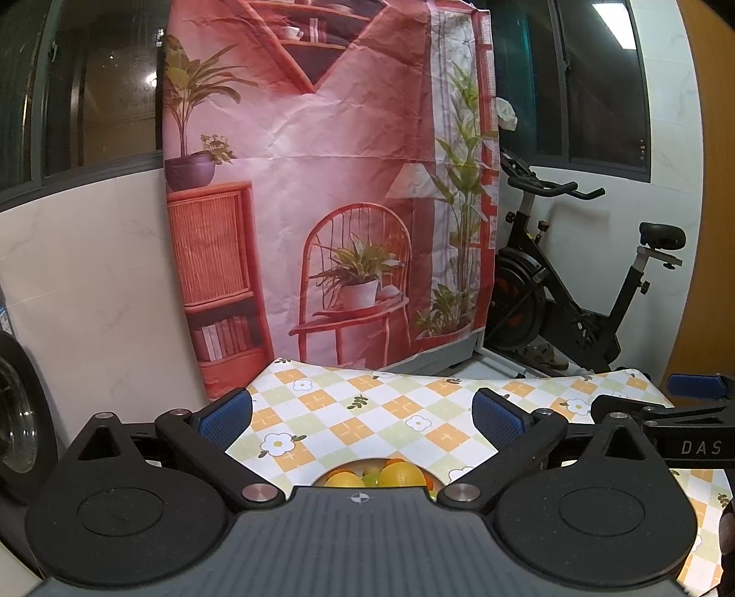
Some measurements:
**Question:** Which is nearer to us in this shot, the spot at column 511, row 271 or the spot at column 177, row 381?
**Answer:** spot at column 177, row 381

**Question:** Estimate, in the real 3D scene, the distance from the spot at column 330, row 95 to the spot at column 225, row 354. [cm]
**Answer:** 78.2

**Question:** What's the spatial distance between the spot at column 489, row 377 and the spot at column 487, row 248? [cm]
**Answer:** 59.3

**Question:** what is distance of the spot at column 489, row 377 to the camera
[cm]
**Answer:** 150.4

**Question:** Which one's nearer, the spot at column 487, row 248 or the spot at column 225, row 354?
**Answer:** spot at column 225, row 354

